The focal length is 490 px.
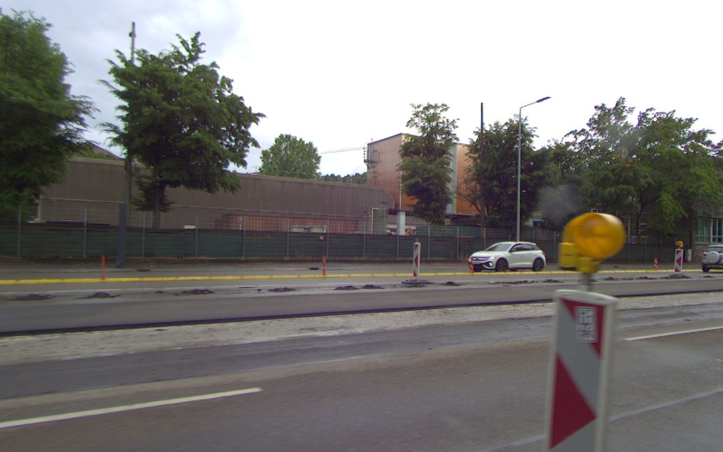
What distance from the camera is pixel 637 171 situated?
40884 mm

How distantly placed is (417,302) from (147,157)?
20475mm

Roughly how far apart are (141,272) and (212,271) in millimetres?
2487

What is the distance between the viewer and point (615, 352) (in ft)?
22.3

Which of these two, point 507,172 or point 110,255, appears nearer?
point 110,255

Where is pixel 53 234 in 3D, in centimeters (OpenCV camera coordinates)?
(-1390, 38, 2238)

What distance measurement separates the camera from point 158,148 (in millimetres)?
24184

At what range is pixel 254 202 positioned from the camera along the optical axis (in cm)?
4773

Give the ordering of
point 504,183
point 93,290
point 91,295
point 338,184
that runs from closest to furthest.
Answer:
point 91,295 < point 93,290 < point 504,183 < point 338,184

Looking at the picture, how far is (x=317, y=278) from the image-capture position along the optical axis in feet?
51.3

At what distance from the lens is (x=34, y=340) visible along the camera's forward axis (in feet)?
22.6

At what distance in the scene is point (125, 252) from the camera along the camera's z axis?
23749mm

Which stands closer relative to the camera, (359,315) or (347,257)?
(359,315)

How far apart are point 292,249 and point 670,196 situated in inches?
1298

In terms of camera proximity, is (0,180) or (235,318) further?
(0,180)

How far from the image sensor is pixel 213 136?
927 inches

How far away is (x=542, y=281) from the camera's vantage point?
1575cm

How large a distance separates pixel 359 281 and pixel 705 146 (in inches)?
1750

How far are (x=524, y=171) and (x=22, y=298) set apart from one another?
31.3 meters

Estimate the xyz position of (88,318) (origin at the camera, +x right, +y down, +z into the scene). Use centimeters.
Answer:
(-448, 146, 809)

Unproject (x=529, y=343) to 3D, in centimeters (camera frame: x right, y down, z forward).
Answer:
(248, 167, 724)

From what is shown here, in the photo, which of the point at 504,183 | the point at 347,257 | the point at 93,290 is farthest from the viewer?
the point at 504,183

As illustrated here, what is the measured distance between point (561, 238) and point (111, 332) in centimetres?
3802
